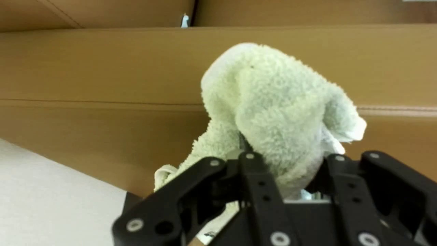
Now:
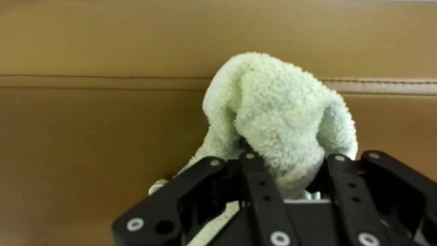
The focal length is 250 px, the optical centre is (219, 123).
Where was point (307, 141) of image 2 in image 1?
moved
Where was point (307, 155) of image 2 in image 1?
moved
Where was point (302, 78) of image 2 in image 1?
moved
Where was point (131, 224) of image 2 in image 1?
on the gripper
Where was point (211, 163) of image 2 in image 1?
on the gripper
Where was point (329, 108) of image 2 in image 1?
moved
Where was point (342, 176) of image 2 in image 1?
on the gripper
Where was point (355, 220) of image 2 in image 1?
on the gripper
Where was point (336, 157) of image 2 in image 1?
on the gripper
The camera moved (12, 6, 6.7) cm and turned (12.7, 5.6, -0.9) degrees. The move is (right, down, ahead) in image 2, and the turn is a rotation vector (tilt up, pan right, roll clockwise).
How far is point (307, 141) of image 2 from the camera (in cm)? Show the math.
Same point in image 1: it moved, so can't triangulate
Depth by eye: about 12.8 cm
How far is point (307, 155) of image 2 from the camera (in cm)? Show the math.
Same point in image 1: it moved, so can't triangulate
Depth by eye: about 12.7 cm
